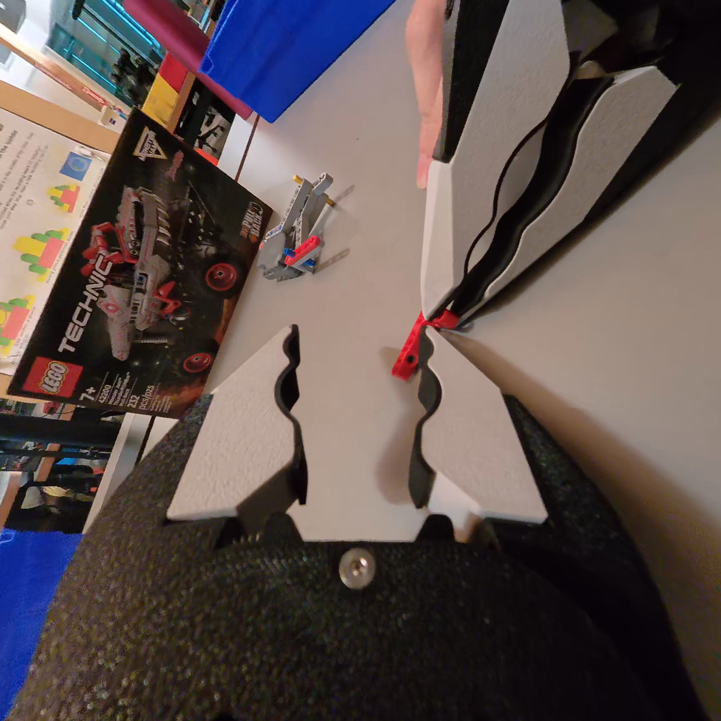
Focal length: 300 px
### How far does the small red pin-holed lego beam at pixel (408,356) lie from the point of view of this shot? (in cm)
15.5 centimeters

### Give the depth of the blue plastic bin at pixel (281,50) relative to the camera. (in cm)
36.0 centimeters

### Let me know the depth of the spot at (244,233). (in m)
0.339 meters

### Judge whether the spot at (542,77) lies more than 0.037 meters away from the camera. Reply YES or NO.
YES

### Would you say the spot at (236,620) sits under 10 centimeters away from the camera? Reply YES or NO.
YES

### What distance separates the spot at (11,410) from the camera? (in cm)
115.1 centimeters

